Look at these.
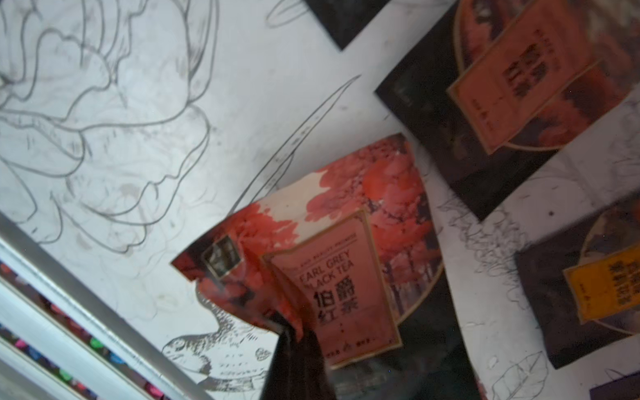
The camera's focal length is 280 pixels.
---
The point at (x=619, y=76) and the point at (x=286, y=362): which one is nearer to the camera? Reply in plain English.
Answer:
Pretty sure it's the point at (x=286, y=362).
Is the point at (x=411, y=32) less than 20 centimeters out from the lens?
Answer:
Yep.
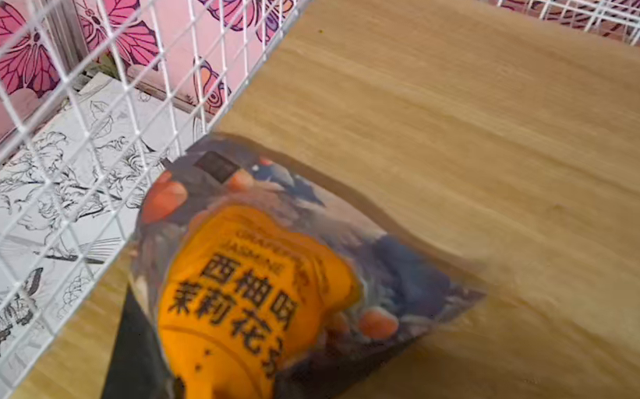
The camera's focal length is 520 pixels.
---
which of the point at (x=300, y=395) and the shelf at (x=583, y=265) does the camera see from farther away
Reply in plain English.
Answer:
The farther one is the shelf at (x=583, y=265).
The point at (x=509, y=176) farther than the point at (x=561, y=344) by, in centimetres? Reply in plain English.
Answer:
That's about 2.2 centimeters.
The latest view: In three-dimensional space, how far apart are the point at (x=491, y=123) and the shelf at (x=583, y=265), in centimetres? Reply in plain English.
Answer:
My estimate is 4.0 centimeters.
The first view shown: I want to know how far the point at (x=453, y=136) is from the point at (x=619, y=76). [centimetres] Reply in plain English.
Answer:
Somewhere around 7.1 centimeters.
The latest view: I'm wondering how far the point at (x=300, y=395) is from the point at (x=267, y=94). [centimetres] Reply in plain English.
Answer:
About 8.1 centimeters, straight-line.
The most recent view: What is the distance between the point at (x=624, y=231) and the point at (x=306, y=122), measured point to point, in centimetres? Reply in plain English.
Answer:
Roughly 7.6 centimeters in a straight line.
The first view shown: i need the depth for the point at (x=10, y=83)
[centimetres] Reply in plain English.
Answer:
About 9.5 centimeters from the camera.
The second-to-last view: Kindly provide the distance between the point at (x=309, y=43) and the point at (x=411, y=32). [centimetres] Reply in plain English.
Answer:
Roughly 4.0 centimeters.
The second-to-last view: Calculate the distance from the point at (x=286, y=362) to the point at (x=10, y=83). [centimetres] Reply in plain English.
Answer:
About 14.0 centimeters.
